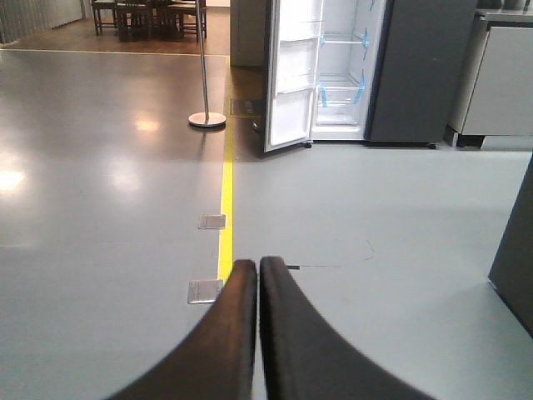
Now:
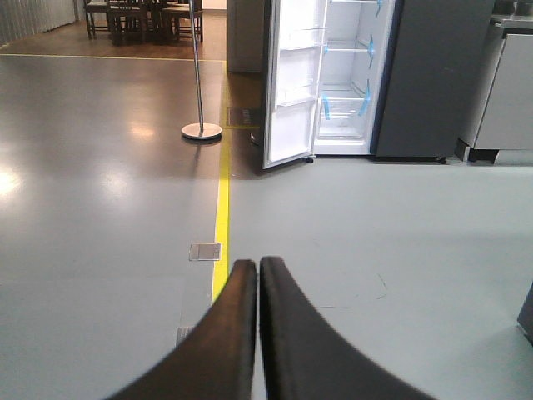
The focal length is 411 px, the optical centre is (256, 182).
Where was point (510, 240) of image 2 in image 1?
[489, 213]
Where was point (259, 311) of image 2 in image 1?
on the gripper
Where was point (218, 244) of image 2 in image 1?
[224, 216]
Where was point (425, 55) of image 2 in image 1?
[415, 46]
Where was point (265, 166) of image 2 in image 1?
[266, 149]
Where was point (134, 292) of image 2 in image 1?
[150, 254]
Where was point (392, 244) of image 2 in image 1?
[381, 216]
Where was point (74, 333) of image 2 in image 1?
[99, 285]
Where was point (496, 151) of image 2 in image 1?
[483, 136]
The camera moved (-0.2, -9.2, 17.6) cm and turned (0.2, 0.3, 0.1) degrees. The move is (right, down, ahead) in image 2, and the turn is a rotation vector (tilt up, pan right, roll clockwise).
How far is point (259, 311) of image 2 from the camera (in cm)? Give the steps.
Match in image 1: it moves with the camera, so can't triangulate
Estimated depth ≈ 10.9 cm
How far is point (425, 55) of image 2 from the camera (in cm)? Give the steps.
Match in image 1: (415, 46)
Lens distortion: small
Corrected for the turn = (415, 46) rotated by (-0.2, -0.3, -0.1) degrees = (412, 48)
Shift in x = 412 − 425 = -13 px
Pixels from centre = 412 − 256 = 156 px
Depth = (focal length × move right − pixels from centre × move ahead) ÷ shift = (411 × (-0.2) − 156 × 17.6) ÷ (-13) = (-82.2 − 2745.6) ÷ (-13) = -2827.8 ÷ (-13) = 217.5 cm
